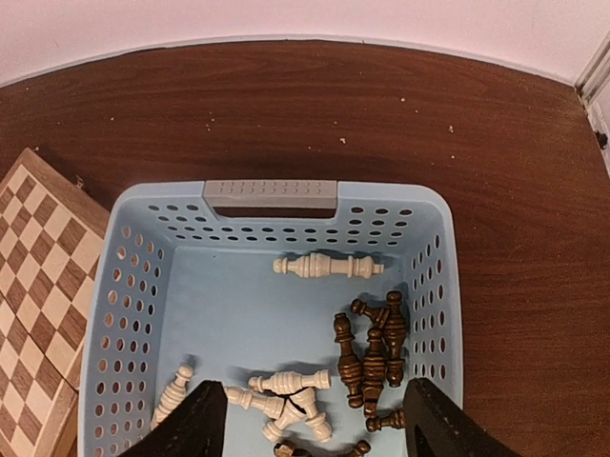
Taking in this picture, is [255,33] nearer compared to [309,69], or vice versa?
[309,69]

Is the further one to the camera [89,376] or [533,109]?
[533,109]

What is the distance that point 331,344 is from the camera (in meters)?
0.223

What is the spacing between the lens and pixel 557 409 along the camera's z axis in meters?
0.186

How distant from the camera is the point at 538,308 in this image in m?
0.222

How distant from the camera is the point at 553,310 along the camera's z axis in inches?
8.65

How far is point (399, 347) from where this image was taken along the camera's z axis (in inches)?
8.25

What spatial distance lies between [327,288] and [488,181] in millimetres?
182

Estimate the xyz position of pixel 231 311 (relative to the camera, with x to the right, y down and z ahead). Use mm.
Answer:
(-60, 65, 236)

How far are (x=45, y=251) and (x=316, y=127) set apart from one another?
0.297m

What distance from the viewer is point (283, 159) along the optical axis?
0.290 meters

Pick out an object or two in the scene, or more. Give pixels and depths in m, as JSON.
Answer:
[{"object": "blue basket", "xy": [124, 286], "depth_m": 0.188}]

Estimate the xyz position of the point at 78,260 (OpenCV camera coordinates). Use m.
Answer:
(-0.204, 0.031, 0.235)

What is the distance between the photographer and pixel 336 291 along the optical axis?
23.7 cm

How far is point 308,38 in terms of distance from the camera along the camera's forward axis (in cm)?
37.2

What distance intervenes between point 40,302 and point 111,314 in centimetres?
13.2

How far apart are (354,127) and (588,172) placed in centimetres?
28.0

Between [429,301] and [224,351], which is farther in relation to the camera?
[224,351]
